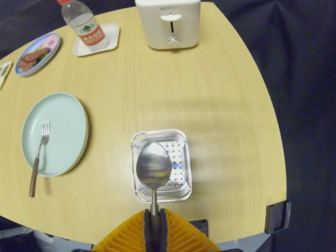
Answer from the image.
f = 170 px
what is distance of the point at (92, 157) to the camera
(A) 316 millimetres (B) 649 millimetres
A
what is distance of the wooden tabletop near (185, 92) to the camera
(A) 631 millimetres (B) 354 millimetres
B
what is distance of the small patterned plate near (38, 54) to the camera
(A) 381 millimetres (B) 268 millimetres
A
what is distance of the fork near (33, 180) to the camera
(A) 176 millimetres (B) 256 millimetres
B
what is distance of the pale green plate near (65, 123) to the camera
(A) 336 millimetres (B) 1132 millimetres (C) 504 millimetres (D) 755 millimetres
A
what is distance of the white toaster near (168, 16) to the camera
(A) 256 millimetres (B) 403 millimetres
A
